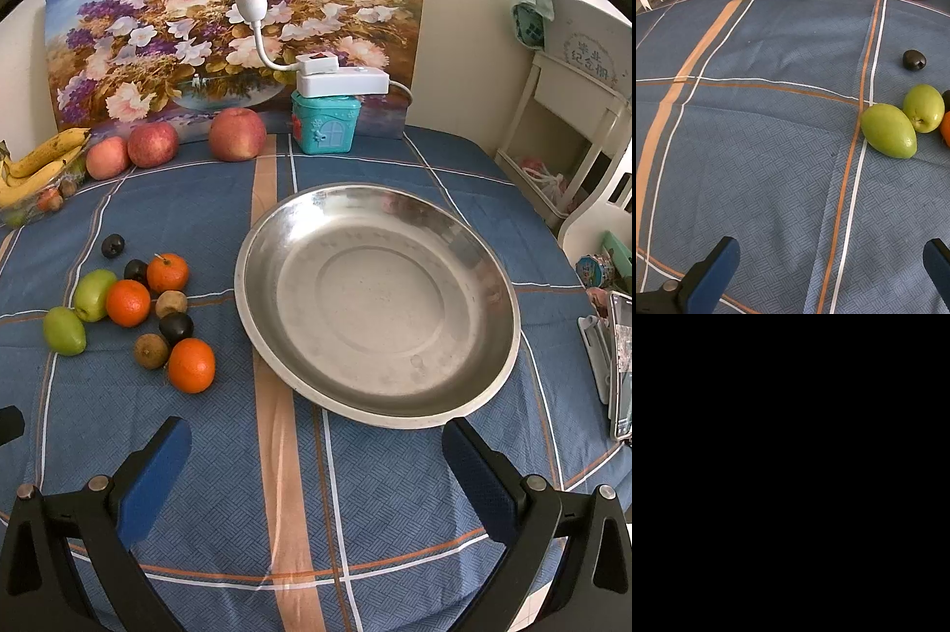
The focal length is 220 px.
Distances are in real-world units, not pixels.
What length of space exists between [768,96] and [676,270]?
0.19 metres

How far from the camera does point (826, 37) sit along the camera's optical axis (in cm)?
22.8

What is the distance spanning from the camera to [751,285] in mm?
156

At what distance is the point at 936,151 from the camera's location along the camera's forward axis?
169mm

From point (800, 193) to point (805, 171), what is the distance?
0.72 inches

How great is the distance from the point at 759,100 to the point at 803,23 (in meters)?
0.12

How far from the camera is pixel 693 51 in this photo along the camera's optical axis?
25.6 cm

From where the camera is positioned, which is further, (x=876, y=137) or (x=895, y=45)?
(x=895, y=45)

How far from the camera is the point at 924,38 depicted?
0.691 feet

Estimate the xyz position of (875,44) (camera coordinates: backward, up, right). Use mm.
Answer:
(-216, 131, 88)

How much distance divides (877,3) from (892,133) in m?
0.23

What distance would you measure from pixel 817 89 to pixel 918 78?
0.11 m

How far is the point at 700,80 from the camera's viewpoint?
0.23 meters

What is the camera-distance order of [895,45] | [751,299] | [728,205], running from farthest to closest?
1. [895,45]
2. [728,205]
3. [751,299]

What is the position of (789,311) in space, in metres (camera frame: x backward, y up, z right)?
(-0.144, -0.121, -0.007)

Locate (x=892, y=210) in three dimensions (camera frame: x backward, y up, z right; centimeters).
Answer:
(-16.0, -4.3, 7.9)

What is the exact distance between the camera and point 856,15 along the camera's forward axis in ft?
0.77

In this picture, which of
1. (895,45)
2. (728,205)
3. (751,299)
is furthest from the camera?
(895,45)

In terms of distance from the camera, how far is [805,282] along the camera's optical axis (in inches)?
5.96

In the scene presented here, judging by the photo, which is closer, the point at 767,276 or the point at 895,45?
the point at 767,276

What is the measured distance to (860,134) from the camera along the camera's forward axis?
184mm

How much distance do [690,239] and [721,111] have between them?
0.13 meters

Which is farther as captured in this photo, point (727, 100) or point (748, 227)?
point (727, 100)
